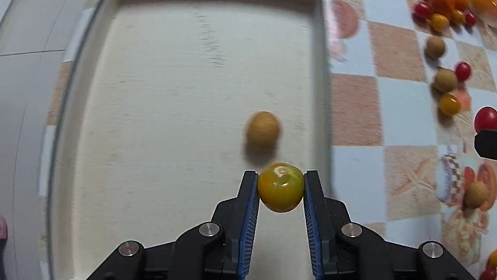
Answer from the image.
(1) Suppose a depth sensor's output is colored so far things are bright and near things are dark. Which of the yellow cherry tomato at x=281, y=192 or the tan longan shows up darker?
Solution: The yellow cherry tomato
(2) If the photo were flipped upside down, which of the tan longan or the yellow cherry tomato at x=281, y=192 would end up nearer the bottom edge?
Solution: The tan longan
